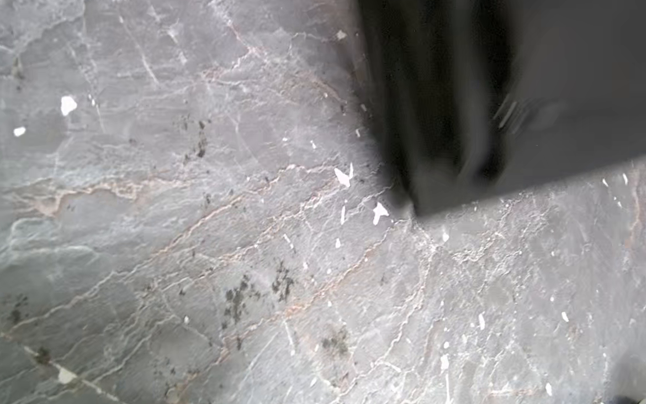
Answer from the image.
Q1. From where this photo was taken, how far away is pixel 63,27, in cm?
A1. 12 cm

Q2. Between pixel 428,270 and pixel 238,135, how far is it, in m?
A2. 0.11 m

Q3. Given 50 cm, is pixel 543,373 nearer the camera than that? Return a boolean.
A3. true

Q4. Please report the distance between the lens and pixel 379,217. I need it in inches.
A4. 7 in

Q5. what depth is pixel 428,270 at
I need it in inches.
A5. 7 in

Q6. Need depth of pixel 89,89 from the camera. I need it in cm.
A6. 12 cm

